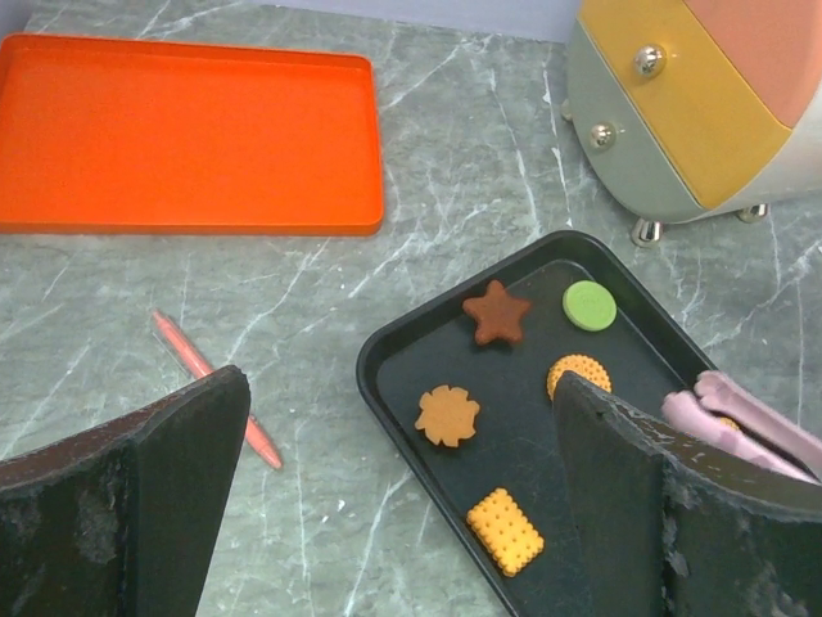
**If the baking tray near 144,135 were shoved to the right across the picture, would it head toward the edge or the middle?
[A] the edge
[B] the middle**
B

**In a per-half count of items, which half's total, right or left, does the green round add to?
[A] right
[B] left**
A

